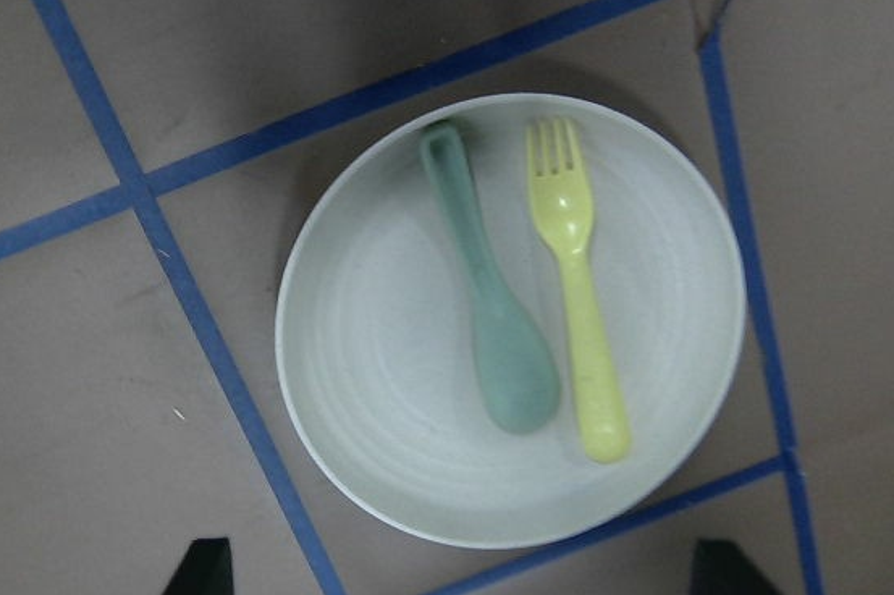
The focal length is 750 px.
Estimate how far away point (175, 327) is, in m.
0.29
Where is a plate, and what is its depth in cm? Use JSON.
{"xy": [375, 374], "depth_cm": 31.3}
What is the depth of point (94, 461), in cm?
30.7
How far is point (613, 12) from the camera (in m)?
0.28
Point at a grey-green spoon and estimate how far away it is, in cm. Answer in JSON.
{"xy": [519, 385], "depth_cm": 32.4}
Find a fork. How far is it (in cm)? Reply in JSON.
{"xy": [560, 185], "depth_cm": 29.1}
